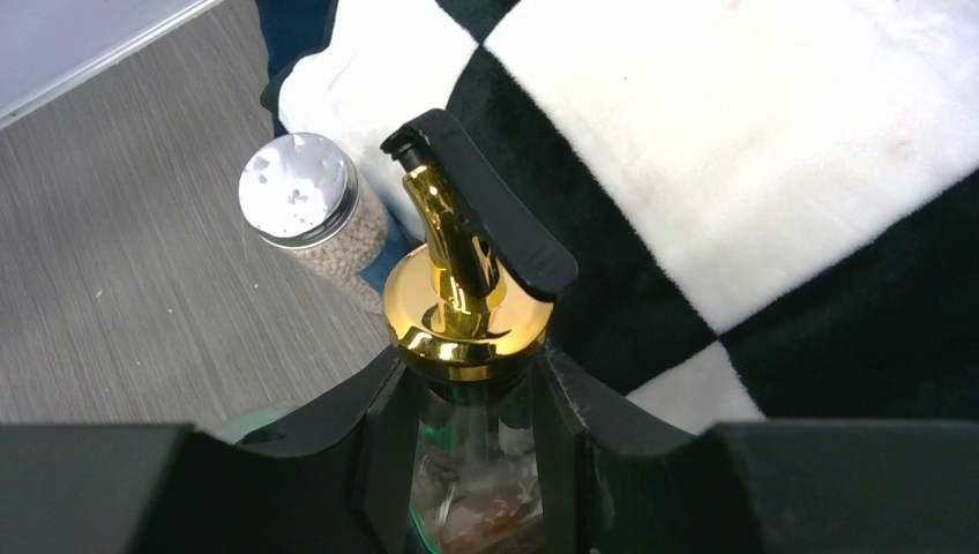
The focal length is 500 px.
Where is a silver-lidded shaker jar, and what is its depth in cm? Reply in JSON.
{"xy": [314, 210], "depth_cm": 23.2}
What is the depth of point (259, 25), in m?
0.47
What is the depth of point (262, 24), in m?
0.45
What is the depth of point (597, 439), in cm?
7.2
